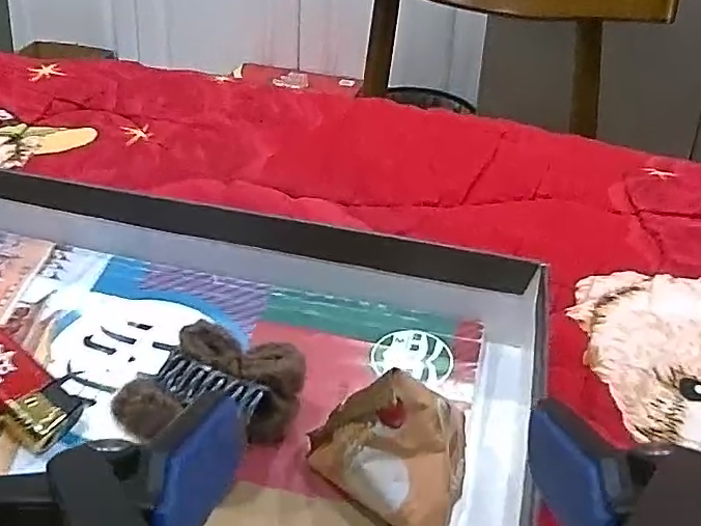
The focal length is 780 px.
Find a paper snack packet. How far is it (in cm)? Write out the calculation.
Position in the image: (390, 445)
Endpoints: (371, 513), (449, 401)
Span in pixels = √((449 − 371)² + (513 − 401)²) = 136 px
True span ≈ 3.9 cm
Distance = focal length × true span / span in pixels = 780 × 3.9 / 136 = 22.4 cm
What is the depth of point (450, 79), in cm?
171.1
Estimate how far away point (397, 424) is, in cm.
20.3
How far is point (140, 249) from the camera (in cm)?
31.4
